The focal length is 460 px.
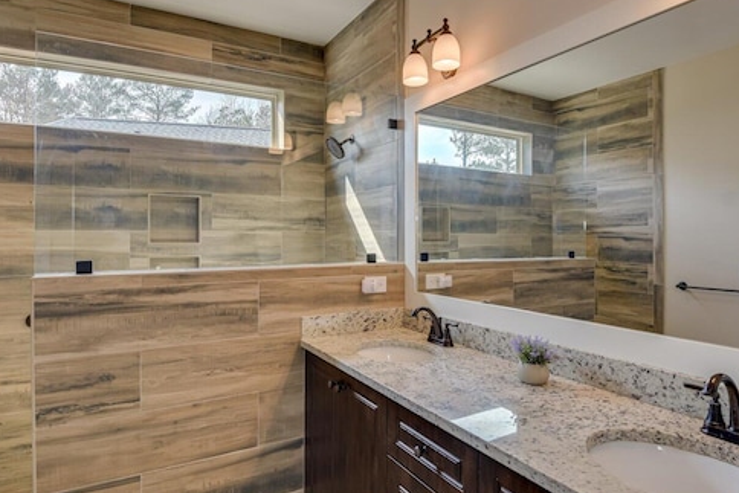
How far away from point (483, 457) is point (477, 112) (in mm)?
1487

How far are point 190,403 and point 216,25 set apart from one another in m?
2.45

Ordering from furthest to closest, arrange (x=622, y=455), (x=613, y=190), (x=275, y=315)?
(x=275, y=315)
(x=613, y=190)
(x=622, y=455)

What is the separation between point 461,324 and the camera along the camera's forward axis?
2.13 m

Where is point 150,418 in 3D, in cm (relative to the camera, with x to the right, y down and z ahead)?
(-93, 73, 201)

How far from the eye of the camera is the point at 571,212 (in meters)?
1.68

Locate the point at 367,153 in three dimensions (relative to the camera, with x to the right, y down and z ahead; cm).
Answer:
(-1, -61, 297)

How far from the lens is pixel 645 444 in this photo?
1151 millimetres

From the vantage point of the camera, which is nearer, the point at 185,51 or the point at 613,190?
the point at 613,190

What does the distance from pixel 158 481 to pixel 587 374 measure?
71.2 inches

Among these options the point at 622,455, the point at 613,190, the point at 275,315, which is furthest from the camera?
the point at 275,315

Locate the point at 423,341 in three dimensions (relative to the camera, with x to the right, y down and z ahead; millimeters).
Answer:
(266, 455, 2219)

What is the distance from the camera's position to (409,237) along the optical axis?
250 centimetres

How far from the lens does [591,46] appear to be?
150 centimetres

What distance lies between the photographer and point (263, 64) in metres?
3.30

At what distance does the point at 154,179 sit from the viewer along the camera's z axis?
280cm

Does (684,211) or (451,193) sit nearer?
(684,211)

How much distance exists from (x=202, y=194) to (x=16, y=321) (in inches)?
48.1

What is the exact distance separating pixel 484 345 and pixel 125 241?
80.7 inches

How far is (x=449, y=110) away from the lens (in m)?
2.23

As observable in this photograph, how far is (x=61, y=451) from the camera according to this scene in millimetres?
1884

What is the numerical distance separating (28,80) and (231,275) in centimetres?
185

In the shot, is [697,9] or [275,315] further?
[275,315]
